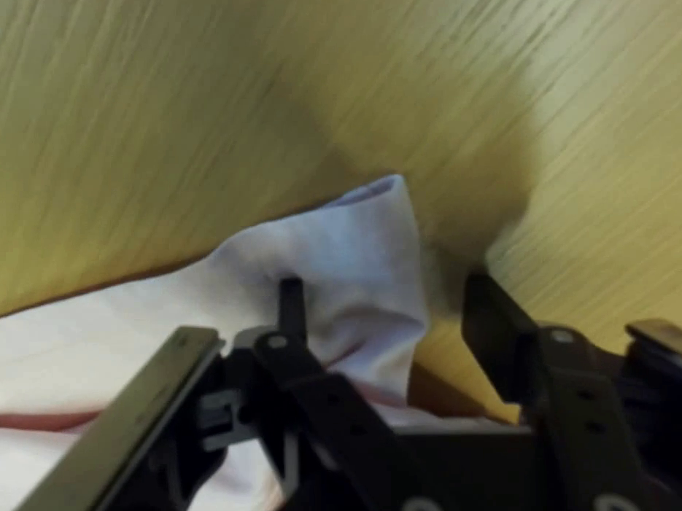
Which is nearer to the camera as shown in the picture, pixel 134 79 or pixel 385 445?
pixel 385 445

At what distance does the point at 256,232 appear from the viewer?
15.2 centimetres

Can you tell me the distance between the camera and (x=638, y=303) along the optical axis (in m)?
0.18

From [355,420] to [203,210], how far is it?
83mm

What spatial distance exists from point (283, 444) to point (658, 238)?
0.417 feet

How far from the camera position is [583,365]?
11.2 centimetres

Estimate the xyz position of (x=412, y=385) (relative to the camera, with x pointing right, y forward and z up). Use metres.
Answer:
(0.026, 0.198, -0.048)

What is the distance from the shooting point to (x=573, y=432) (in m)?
0.09

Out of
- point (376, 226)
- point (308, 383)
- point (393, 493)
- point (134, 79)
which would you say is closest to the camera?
point (393, 493)

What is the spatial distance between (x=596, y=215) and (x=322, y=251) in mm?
79

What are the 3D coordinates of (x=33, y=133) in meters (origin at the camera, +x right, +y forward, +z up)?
(-0.079, 0.132, 0.031)

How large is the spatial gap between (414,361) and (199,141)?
107mm

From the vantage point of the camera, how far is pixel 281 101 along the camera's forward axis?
13.2 centimetres

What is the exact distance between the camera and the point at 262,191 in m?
0.15

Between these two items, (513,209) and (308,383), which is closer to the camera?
(308,383)

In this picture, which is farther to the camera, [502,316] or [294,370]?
[502,316]

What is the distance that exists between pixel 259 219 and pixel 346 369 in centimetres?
5.5

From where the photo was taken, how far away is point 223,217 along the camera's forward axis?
15.1cm

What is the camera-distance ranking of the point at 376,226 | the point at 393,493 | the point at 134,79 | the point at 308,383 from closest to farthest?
the point at 393,493 → the point at 308,383 → the point at 134,79 → the point at 376,226

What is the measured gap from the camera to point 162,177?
14.2 cm

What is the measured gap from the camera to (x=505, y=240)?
6.41 inches

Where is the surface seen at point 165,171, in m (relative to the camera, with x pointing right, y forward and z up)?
(-0.047, 0.141, 0.023)

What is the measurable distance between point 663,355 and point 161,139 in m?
0.13
